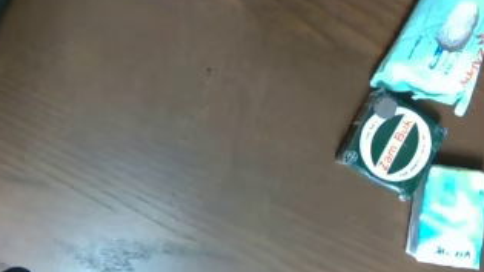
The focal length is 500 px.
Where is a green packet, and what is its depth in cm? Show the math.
Position in the image: (391, 143)
Edges: (353, 121), (429, 165)
Size in the image = √((429 − 353)² + (165 − 121)²) = 88 px
Real size ≈ 6.7 cm
Distance = focal length × real size / size in the image = 500 × 6.7 / 88 = 38.1 cm
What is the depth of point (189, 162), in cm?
38.5
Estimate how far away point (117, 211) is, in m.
0.378
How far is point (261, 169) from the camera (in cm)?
39.1
